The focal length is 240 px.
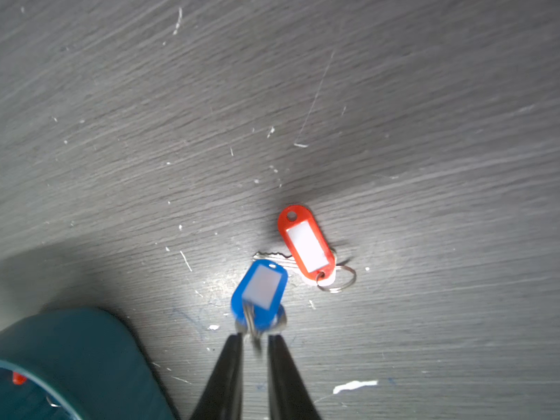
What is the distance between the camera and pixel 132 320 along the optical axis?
0.654 ft

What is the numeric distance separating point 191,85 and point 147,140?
0.045 meters

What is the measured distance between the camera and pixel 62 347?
152mm

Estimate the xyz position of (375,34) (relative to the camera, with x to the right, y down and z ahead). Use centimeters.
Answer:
(4.4, -7.6, 11.3)

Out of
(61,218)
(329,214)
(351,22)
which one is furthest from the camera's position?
(61,218)

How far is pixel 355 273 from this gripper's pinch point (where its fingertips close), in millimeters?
79

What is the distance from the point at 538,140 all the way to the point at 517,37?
0.043 m

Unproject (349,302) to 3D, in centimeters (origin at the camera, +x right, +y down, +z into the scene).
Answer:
(4.5, 5.7, 15.8)

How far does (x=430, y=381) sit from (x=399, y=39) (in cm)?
19.4

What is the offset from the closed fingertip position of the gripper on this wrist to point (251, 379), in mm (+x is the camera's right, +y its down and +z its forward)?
(-17, 81, 100)

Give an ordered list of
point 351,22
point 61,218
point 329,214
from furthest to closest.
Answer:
point 61,218
point 329,214
point 351,22

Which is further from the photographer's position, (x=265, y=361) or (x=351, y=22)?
(x=265, y=361)

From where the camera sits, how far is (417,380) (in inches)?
6.62

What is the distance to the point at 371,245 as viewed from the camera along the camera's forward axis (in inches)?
5.68

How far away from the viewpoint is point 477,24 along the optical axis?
0.353ft

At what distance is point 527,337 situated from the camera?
0.146 m

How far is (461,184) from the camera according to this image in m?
0.127

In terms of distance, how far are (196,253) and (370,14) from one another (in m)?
0.162

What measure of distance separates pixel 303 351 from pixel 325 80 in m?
0.169

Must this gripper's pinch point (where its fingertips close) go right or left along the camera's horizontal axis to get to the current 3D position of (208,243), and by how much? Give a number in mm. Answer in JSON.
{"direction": "left", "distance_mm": 44}

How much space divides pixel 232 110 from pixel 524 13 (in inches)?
5.17

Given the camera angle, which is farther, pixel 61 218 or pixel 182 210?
pixel 61 218

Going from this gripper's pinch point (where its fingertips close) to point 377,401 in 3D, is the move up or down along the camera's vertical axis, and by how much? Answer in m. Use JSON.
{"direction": "down", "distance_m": 0.081}

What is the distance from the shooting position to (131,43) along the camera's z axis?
130mm

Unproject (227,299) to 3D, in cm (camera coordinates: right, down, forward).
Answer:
(-4.0, 6.3, 17.4)

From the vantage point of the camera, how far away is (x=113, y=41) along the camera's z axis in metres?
0.131

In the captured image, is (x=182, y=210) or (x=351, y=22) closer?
(x=351, y=22)
